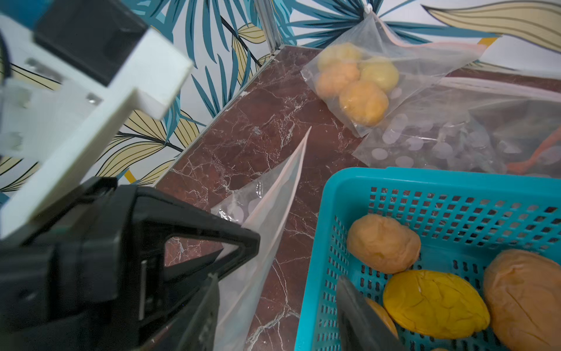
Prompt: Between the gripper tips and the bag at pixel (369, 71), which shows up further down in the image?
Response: the gripper tips

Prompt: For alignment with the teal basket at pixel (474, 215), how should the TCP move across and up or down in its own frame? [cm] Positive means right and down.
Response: [20.2, 3.8]

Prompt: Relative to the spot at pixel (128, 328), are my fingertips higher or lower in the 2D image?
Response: higher

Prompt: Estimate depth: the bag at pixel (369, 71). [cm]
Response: 37.4

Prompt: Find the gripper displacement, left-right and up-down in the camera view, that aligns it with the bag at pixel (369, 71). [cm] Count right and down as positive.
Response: [17.4, -8.2]

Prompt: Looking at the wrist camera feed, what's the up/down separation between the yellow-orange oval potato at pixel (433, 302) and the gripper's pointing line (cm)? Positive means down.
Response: 10.2

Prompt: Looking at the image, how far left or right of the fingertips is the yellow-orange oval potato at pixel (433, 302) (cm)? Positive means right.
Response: 15.2

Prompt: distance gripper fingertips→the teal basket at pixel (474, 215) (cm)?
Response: 22.9

